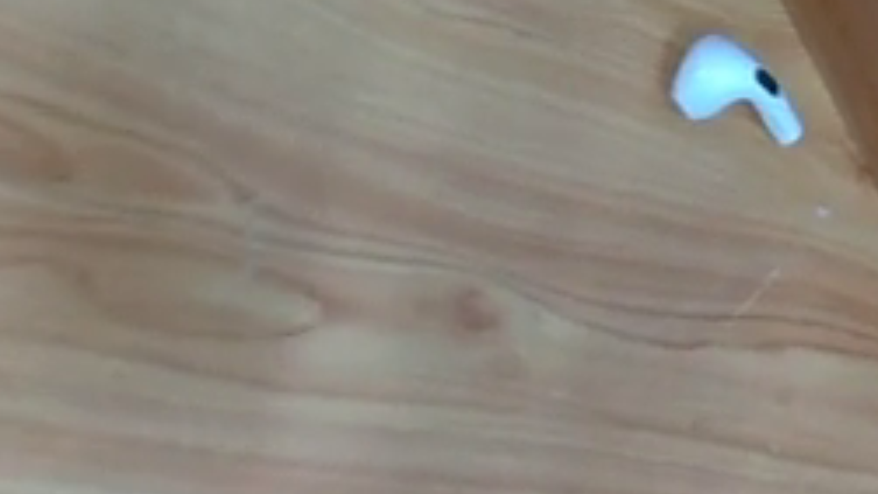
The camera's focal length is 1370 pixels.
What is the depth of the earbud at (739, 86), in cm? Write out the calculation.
Real span: about 2.2 cm
Edge pixels: (680, 70), (784, 99)
Span in the image = sqrt((784 - 680)^2 + (99 - 70)^2) = 108 px
Distance = focal length * real span / span in the image = 1370 * 2.2 / 108 = 27.9 cm
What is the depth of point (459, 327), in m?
0.26
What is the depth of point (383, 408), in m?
0.26
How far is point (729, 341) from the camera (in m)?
0.29
